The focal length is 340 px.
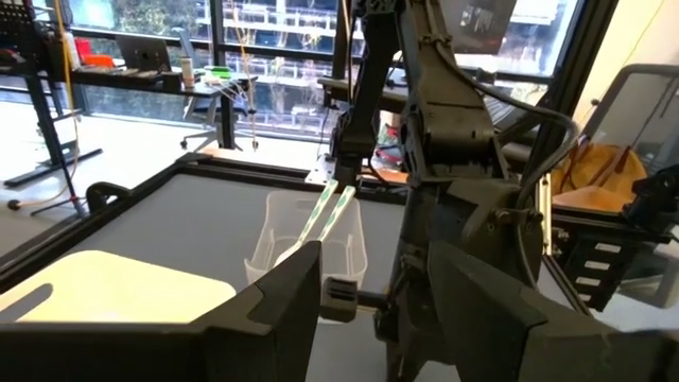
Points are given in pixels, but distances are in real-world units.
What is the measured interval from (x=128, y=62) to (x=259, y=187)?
202.4 cm

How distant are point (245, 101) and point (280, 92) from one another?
117.2cm

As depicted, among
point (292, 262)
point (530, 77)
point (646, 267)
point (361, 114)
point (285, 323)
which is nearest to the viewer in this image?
point (285, 323)

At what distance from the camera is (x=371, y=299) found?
0.328 meters

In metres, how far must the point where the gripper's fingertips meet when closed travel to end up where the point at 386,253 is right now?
0.451

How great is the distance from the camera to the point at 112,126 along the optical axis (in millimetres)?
3491

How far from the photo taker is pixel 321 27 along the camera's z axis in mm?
3264

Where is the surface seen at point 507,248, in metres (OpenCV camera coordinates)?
(0.105, 0.034, 0.218)

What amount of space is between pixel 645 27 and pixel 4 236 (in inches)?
170.06

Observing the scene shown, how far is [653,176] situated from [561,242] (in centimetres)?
19.9

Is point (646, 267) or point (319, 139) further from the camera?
point (319, 139)

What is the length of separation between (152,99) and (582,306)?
3.959 m

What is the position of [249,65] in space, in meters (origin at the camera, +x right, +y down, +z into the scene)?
(-0.923, -1.287, 3.405)

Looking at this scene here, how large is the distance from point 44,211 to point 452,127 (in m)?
2.654

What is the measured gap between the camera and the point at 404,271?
11.47 inches

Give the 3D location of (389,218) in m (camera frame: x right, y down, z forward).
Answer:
(0.089, 0.044, 0.652)

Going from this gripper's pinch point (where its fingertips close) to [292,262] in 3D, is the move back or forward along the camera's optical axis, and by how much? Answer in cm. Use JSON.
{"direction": "back", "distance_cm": 2.3}

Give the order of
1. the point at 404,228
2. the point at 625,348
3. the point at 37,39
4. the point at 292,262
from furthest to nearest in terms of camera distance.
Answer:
the point at 37,39 > the point at 404,228 > the point at 292,262 > the point at 625,348

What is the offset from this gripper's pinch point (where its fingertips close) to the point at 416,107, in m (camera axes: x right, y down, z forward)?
(0.053, -0.094, 0.187)

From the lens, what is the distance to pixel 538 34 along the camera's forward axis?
3.012 m

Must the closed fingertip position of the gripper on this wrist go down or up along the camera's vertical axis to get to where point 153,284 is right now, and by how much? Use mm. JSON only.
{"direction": "down", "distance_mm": 77}

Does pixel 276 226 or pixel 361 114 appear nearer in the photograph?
pixel 276 226

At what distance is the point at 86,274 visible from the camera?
366 millimetres

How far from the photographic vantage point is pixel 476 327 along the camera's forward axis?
0.248 ft

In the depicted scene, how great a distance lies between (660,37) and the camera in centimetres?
242.3

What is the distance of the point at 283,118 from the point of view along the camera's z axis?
359.6cm

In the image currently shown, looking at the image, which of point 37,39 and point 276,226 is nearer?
point 276,226
